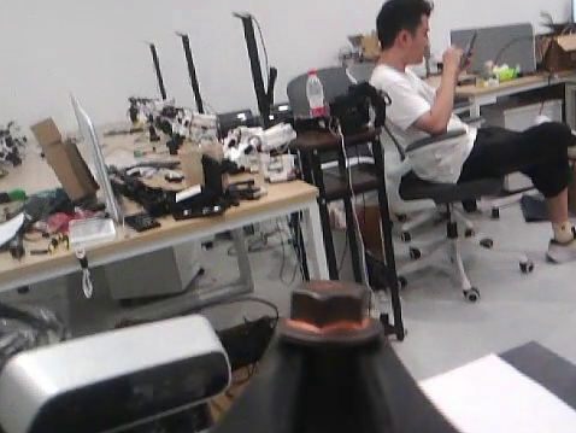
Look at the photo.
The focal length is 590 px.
**Give the depth of the cluttered wooden desk @ (199,227) relative to the camera.
(A) 9.0 feet
(B) 5.8 feet
(C) 3.8 feet**
B

**I want to know how far the spot at (439,30) is from the camera.
(A) 16.0 feet
(B) 32.7 feet**
A

**Q: distance between the spot at (352,264) and the cluttered wooden desk @ (199,227)?
(A) 2.2 feet
(B) 3.3 feet
(C) 7.3 feet
(D) 4.9 feet**
B

**From the spot at (439,30), how far is the spot at (476,161)?
(A) 41.2 feet
(B) 15.1 feet
(C) 24.9 feet
(D) 9.1 feet**
D

**When you look at this photo, can you tell me which of the two, the spot at (411,129) or the spot at (246,109), is positioned farther away from the camera that took it?
(A) the spot at (246,109)
(B) the spot at (411,129)**
A

**depth from camera for the spot at (450,117)
(A) 15.0 feet
(B) 7.7 feet**
B

**How far away from the viewer does the spot at (352,264) sit?
(A) 2.1 feet
(B) 4.2 feet
(C) 8.6 feet**
C

**The spot at (458,93) closer than 20 feet to the lens?
(A) Yes
(B) No**
A

